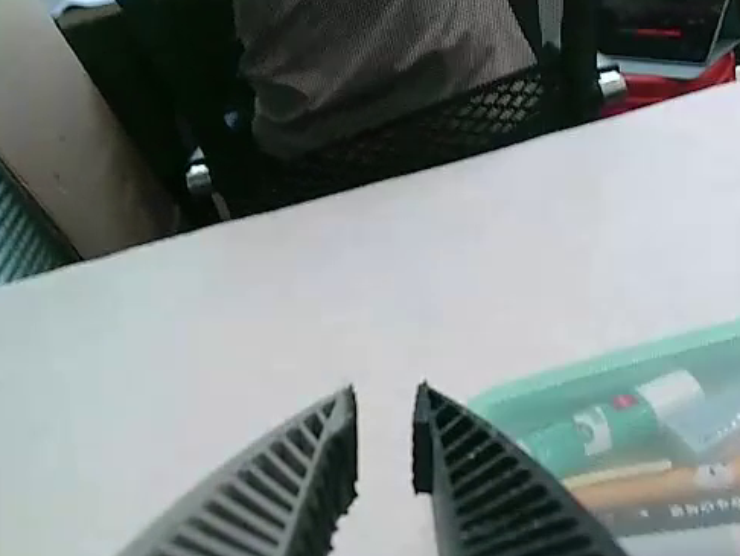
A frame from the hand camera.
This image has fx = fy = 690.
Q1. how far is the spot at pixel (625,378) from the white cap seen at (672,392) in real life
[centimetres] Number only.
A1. 1.8

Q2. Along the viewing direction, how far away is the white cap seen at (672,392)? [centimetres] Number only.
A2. 26.1

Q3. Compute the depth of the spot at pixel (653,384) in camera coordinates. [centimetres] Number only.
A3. 26.5

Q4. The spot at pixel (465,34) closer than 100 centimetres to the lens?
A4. yes

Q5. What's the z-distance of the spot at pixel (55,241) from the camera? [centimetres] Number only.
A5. 108.5

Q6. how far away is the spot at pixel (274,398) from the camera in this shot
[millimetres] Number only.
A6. 305

